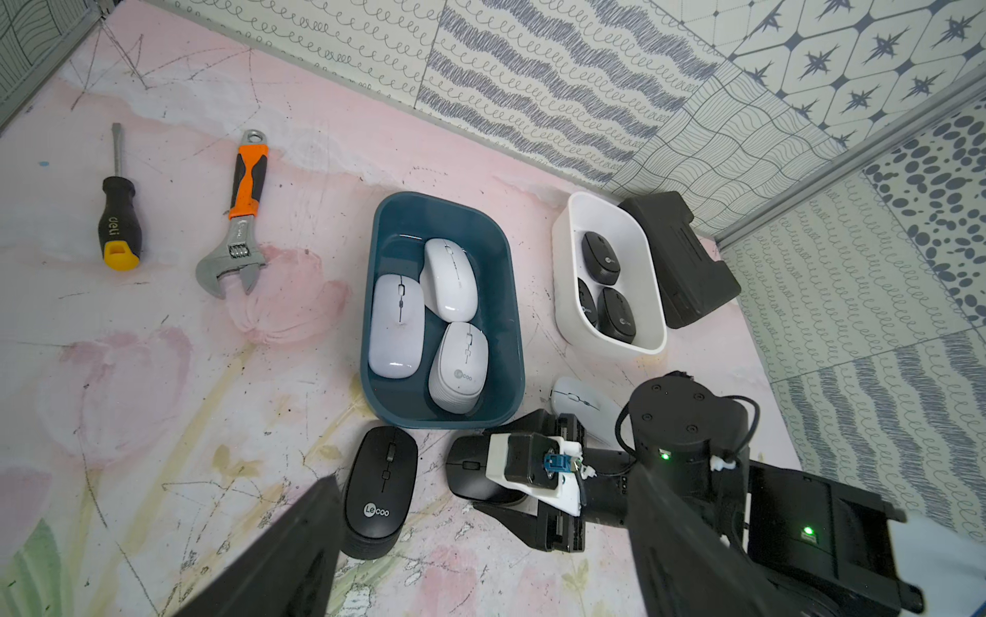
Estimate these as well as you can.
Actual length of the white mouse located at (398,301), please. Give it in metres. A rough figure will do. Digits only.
0.11
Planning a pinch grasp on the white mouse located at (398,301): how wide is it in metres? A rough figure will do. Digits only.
0.05
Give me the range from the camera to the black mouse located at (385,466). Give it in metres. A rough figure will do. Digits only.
0.30
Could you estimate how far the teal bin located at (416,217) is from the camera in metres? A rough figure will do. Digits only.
0.42
